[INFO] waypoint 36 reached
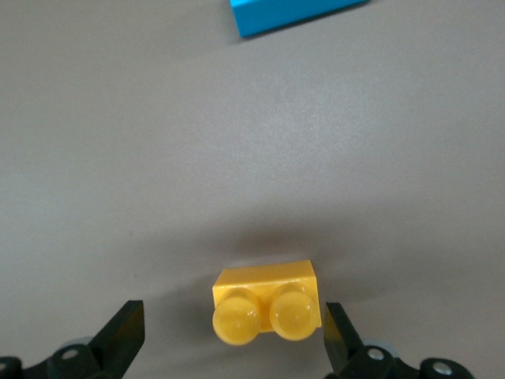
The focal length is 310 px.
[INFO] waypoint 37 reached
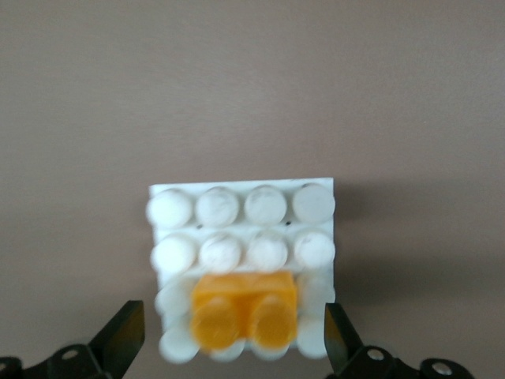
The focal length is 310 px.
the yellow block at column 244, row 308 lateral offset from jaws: right: 4 millimetres
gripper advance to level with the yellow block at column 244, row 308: 22 millimetres
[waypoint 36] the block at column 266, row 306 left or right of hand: right
